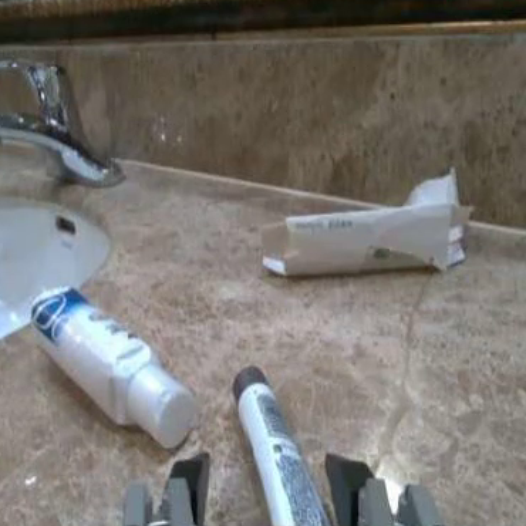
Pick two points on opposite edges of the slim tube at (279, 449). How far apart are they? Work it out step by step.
Real size: about 2.2 cm
Endpoints: (253, 460), (296, 443)
Size in the image = sqrt((296 - 253)^2 + (460 - 443)^2) = 46 px
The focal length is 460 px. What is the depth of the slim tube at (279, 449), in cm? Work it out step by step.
Distance from the camera = focal length * real size / size in the image = 460 * 2.2 / 46 = 22.0 cm
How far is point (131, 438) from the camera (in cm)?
26.7
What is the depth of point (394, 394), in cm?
26.9
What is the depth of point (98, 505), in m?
0.235
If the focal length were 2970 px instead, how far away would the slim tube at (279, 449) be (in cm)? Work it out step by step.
Distance from the camera = focal length * real size / size in the image = 2970 * 2.2 / 46 = 142.0 cm
